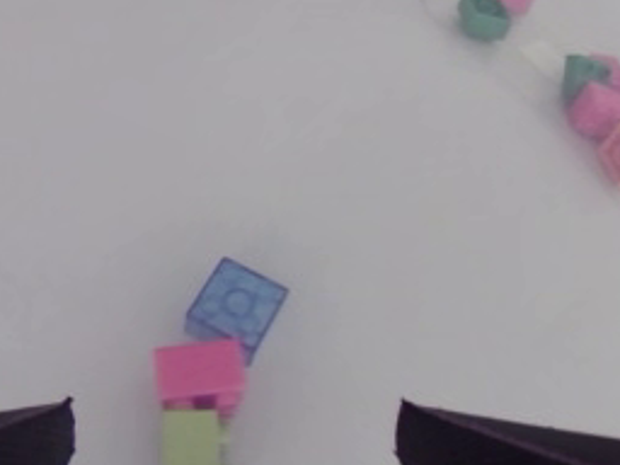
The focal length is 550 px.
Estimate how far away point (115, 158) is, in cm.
27.3
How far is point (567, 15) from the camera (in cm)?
39.6
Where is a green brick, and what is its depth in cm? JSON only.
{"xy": [194, 456], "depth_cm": 18.1}
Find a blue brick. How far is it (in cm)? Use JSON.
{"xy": [236, 303], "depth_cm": 22.2}
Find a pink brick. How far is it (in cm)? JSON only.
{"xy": [197, 374], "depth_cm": 19.5}
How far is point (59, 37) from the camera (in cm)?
31.4
